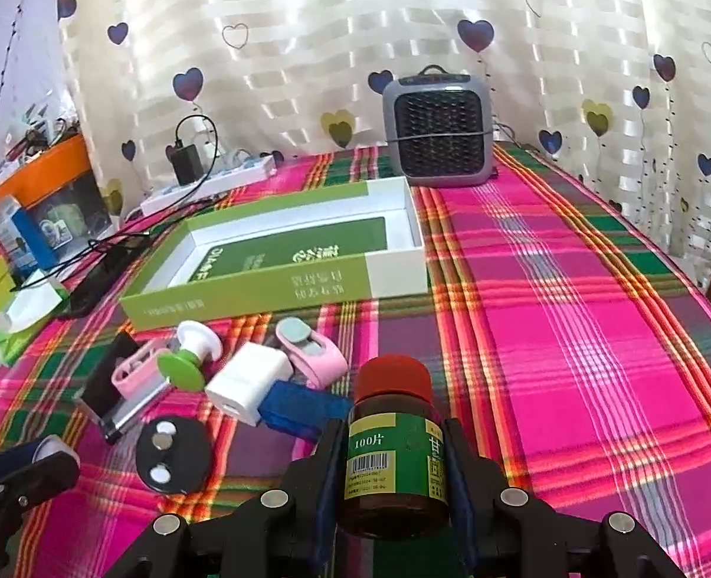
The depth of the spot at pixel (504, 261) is 0.256 meters.
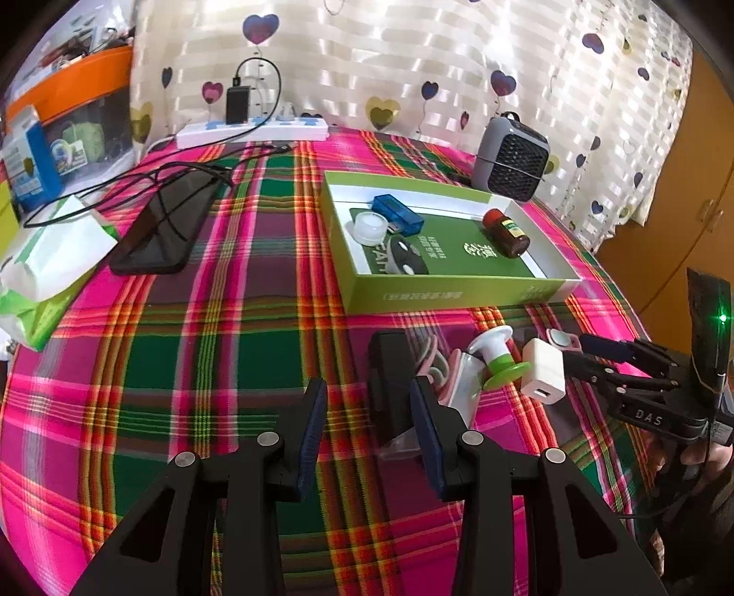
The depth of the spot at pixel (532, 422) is 0.156 meters.
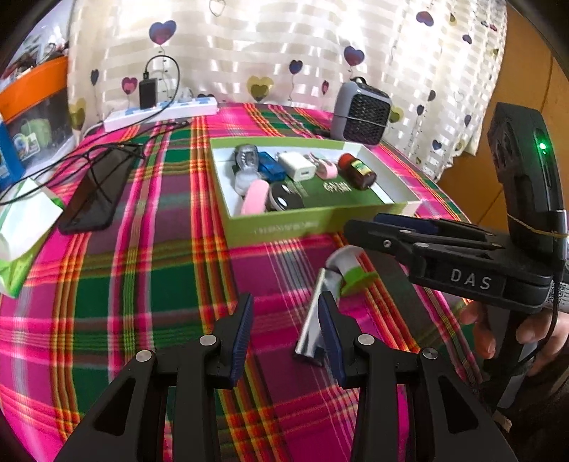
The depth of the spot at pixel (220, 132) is 0.326 meters.
